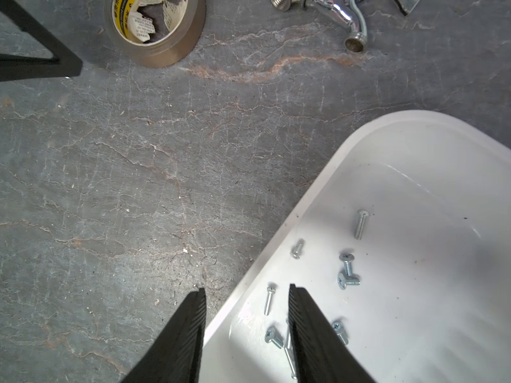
Robot self-check: advance 6 cm in gripper direction; still short of the screw at 363,213? Reply YES or NO.
YES
Would a 20 cm advance of the TCP along its approach vector fall short of the chrome faucet? Reply YES or NO.
NO
Checking alignment with the screw at 363,213: does the arm go left or right?
Right
Where does the chrome faucet sit, left or right, with respect to the gripper?
Right
